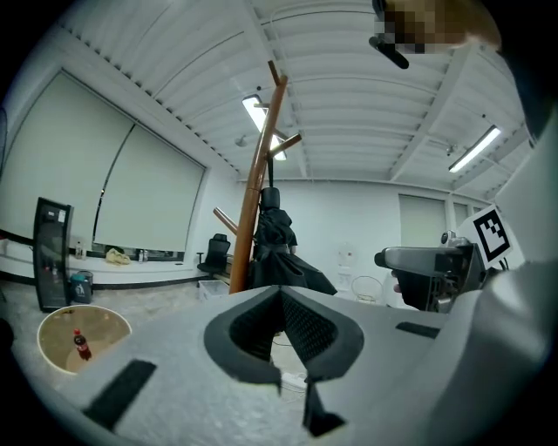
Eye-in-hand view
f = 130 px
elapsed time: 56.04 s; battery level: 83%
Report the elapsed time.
The elapsed time is 56.04 s.

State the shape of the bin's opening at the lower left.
Round, seen as an oval

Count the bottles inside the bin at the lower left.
There is one bottle in the bin.

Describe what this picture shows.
A wide-angle view from a gripper shows a white-walled room with a wooden coat rack holding dark items, a round bin with a red-labelled bottle in it, a black office chair and large windows with blinds drawn.

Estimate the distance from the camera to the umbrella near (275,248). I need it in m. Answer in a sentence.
Its depth is about 0.22 m.

